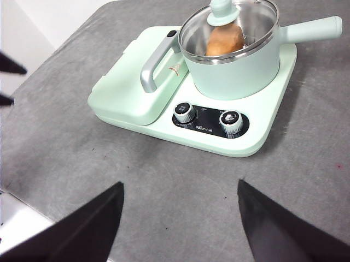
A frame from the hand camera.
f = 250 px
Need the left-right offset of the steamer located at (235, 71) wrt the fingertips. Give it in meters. 0.082 meters to the right to line up with the steamer located at (235, 71).
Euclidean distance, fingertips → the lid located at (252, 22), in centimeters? approx 36.3 centimeters
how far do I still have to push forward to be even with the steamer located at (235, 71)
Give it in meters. I'd say 0.268 meters.
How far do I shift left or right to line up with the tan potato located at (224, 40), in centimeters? Best guess: 7.0 centimeters to the right.
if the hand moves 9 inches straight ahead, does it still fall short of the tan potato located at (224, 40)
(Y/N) Y
